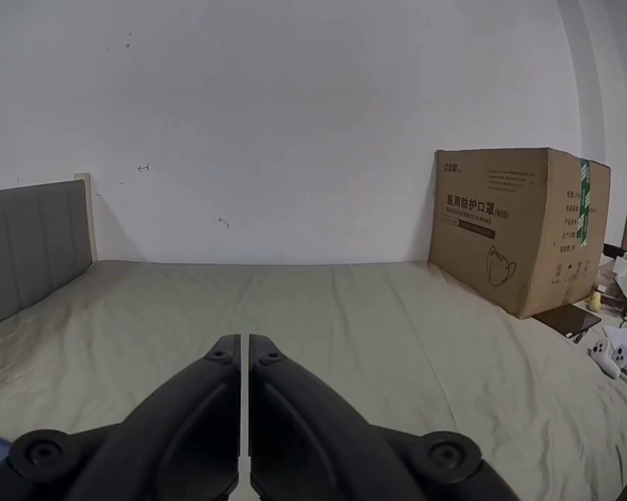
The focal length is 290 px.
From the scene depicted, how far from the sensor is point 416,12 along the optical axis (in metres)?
0.97

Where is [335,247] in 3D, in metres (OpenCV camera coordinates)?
(0.094, -0.012, 1.212)

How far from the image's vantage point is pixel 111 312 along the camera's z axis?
0.63 meters

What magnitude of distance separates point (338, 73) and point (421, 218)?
715 mm

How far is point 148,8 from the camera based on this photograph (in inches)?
30.02

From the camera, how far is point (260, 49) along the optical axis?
3.032 feet

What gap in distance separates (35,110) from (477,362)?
6.077ft

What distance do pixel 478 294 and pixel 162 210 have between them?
48.85 inches

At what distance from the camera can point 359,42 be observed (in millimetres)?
981

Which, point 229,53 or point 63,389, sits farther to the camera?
point 229,53

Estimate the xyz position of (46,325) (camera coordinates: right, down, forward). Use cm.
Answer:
(-64.6, 22.3, 49.4)

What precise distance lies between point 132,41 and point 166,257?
37.61 inches

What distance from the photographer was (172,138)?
962mm

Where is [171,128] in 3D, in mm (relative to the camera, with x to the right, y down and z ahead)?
(-539, -472, 950)

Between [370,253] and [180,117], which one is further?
[370,253]

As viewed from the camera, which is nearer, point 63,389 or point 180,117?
point 63,389

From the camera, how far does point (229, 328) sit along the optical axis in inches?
26.44

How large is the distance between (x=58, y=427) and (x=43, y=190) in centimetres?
77.1

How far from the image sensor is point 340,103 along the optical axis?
104.6 centimetres

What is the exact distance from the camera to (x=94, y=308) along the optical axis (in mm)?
635

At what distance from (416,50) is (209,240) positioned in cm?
122.4
